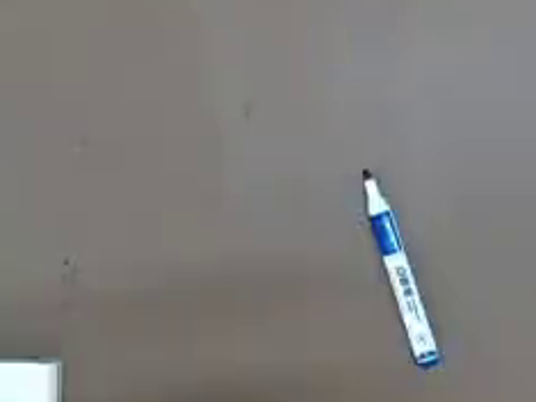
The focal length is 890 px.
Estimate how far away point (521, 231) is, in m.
0.595
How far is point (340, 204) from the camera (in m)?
0.590
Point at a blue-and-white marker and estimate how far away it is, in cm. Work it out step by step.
Location: (382, 220)
Endpoints: (366, 169), (429, 365)
Size in the image = sqrt((429 - 366)**2 + (365 - 169)**2) = 206 px
Physical size ~ 13.6 cm
Distance = focal length * physical size / size in the image = 890 * 13.6 / 206 = 58.8 cm
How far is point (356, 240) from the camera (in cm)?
59.2
